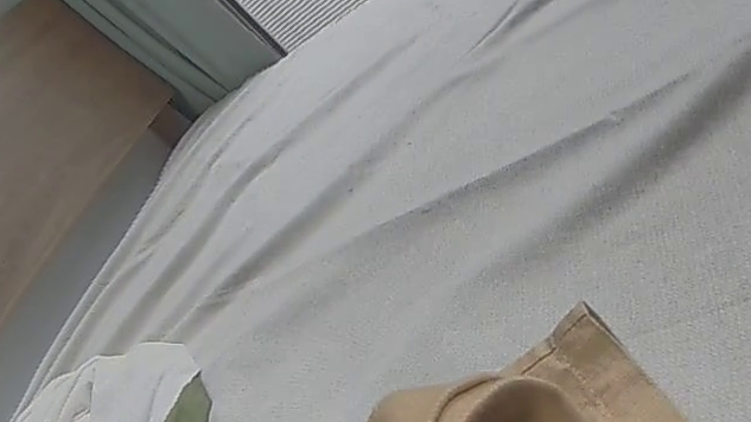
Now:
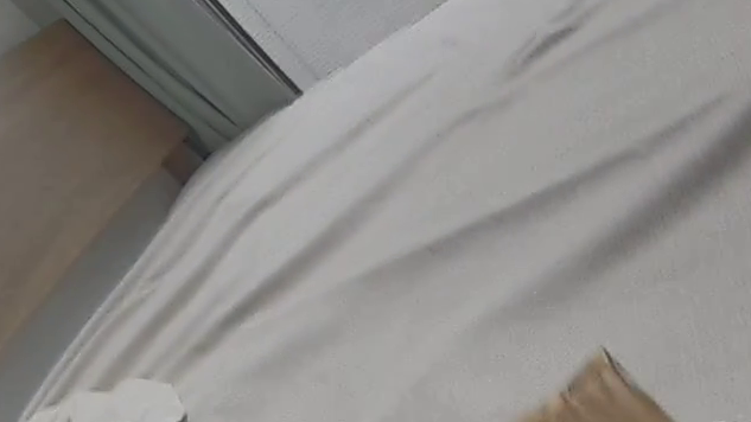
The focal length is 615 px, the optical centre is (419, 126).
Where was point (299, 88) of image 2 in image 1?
[283, 48]
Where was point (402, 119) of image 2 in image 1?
[390, 82]
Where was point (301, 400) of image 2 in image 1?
[313, 351]
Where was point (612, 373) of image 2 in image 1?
[591, 323]
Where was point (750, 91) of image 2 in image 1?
[713, 70]
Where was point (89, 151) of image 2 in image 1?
[78, 117]
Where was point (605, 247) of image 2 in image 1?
[584, 210]
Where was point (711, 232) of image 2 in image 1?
[676, 199]
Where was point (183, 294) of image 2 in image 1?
[184, 255]
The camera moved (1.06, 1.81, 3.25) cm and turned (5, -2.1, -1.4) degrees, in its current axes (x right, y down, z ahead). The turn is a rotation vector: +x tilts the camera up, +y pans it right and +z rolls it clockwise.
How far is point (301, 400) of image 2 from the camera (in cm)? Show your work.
Same point in image 1: (313, 351)
Lens distortion: too large to triangulate
Depth by eye ≈ 35.8 cm
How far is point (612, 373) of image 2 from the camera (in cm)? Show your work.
Same point in image 1: (591, 323)
Lens distortion: too large to triangulate
Depth by eye ≈ 21.9 cm
